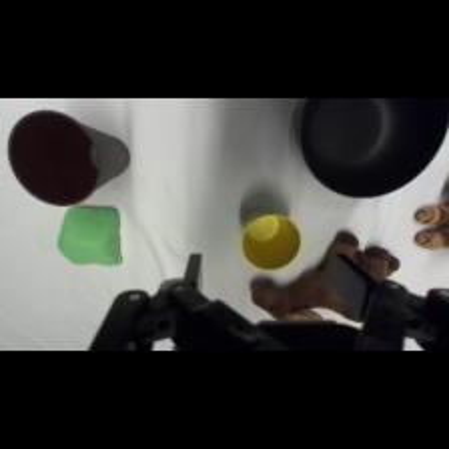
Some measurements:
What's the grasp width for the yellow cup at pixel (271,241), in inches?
3.3 in
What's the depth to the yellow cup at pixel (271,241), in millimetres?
384 mm
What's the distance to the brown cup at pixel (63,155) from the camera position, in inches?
12.3 in
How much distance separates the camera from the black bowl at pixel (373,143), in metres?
0.351 m
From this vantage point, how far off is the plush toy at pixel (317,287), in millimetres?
374 mm
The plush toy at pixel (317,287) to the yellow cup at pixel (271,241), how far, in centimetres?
9.9 cm
